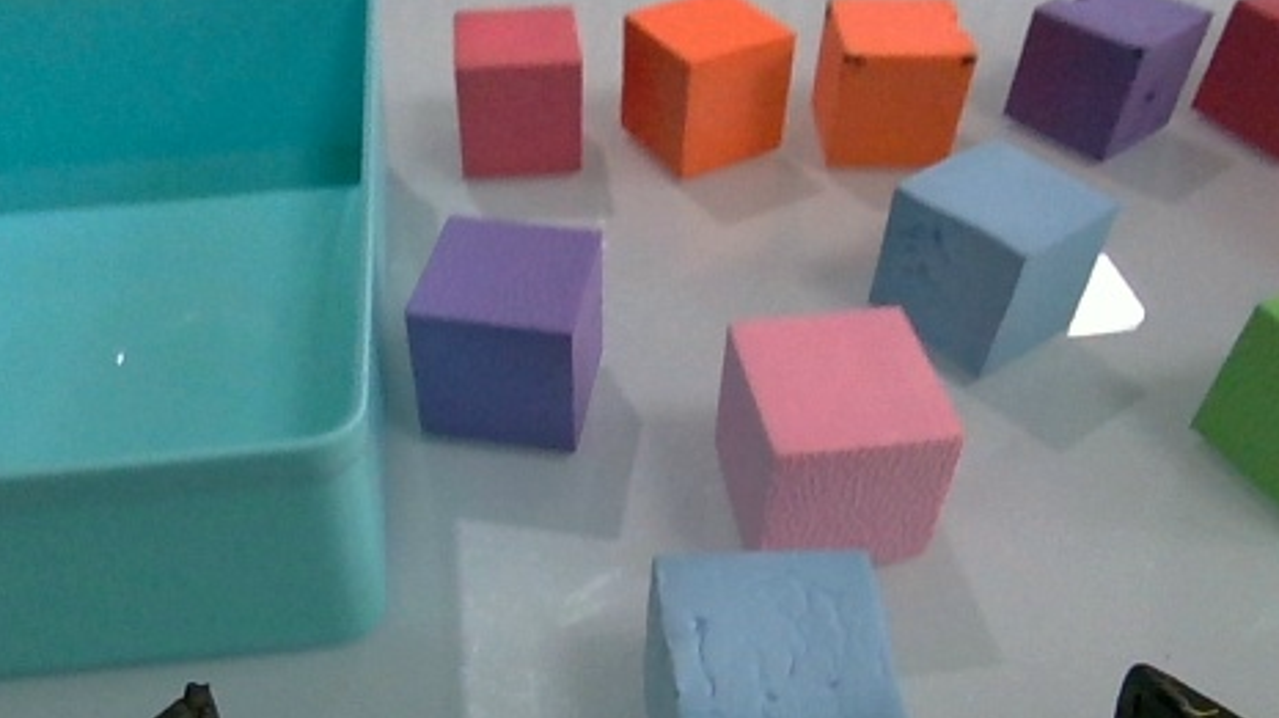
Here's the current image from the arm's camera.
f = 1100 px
**Would you mind estimating how wide the pink cube seen at (518, 59) is in inches?**
I'd estimate 2.3 inches.

**What's the depth of the purple cube seen at (504, 301) in this frame in inches?**
I'd say 14.7 inches.

**Let me know the depth of the pink cube seen at (518, 59). [inches]**
19.7 inches or so.

